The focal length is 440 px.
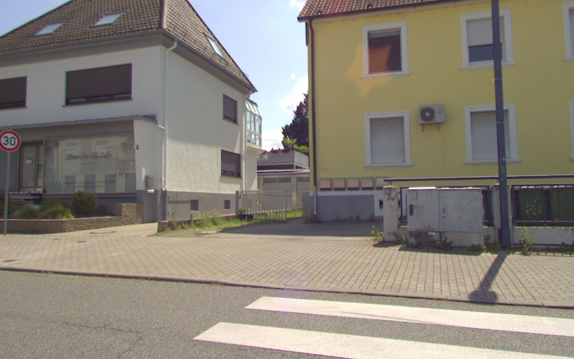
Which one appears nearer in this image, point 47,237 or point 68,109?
point 47,237

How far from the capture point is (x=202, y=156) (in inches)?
815

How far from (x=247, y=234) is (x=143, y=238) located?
8.39 feet

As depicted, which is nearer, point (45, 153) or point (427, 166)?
point (427, 166)

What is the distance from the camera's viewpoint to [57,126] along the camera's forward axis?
1723 centimetres

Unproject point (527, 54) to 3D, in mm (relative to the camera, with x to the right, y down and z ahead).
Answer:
(7602, -3834, 13811)

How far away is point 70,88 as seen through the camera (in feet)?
61.6

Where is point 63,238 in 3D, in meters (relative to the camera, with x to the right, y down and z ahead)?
(-5.98, 1.52, 11.65)

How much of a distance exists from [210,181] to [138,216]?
18.8 feet

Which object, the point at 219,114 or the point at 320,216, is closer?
the point at 320,216

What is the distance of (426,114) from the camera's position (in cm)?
1403

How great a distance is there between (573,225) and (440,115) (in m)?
5.88

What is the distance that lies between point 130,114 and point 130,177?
106 inches

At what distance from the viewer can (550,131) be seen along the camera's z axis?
13.5 meters

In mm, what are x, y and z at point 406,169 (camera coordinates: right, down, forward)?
(3966, -345, 14598)

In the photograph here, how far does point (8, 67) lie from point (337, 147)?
15.7 m

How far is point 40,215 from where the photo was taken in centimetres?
1337

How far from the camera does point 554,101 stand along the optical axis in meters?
13.5

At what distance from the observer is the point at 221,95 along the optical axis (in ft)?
75.2

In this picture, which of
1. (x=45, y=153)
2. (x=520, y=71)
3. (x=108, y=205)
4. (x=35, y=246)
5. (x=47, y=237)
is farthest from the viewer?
(x=45, y=153)

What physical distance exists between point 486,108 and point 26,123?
18799 mm

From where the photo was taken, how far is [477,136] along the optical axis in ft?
46.7

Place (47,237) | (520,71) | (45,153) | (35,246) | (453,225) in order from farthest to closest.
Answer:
1. (45,153)
2. (520,71)
3. (47,237)
4. (35,246)
5. (453,225)
